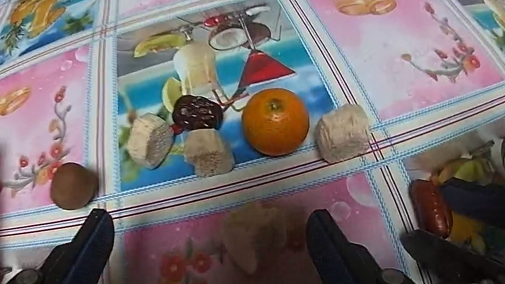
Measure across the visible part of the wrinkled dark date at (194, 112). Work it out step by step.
Real size: about 2.7 cm
Endpoints: (171, 115), (224, 110)
Size in pixels = sqrt((224 - 171)^2 + (115 - 110)^2) = 53 px
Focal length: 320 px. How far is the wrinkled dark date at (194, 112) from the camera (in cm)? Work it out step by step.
Depth = focal length * real size / size in pixels = 320 * 2.7 / 53 = 16.3 cm
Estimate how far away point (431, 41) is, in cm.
18.0
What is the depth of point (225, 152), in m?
0.143
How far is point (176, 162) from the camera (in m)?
0.164
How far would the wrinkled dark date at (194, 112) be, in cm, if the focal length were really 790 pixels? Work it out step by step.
Depth = focal length * real size / size in pixels = 790 * 2.7 / 53 = 40.2 cm
